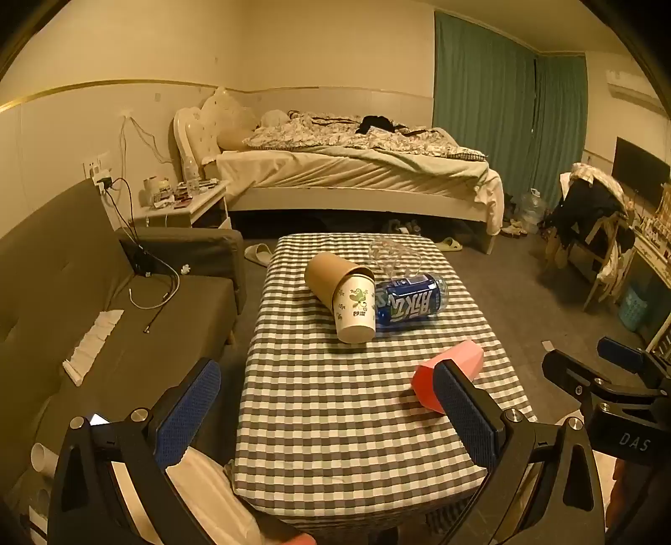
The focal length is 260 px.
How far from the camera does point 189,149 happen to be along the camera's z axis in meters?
1.229

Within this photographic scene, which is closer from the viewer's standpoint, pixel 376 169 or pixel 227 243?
pixel 227 243

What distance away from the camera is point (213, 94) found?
1.504 m

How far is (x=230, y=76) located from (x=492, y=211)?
2.543 metres

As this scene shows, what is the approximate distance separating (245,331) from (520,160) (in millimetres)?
3763

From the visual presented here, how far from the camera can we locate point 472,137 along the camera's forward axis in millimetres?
2399

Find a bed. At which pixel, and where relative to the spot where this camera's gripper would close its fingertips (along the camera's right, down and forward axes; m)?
(355,167), offset (0.170, -0.726, 1.235)

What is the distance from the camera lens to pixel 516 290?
4.313 feet

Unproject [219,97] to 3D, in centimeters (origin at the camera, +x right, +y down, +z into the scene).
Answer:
(-85.8, -153.0, 153.8)

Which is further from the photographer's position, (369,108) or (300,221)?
(369,108)

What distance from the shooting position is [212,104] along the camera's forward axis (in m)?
1.447

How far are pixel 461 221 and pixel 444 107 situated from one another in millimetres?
1579

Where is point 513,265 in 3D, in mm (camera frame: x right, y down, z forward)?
(1396, -162, 1548)

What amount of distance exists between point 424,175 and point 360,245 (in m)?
1.074

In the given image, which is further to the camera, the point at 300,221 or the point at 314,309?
the point at 300,221

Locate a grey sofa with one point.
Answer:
(84, 301)

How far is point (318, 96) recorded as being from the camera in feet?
7.295

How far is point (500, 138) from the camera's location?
232.8cm

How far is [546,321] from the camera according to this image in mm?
1082
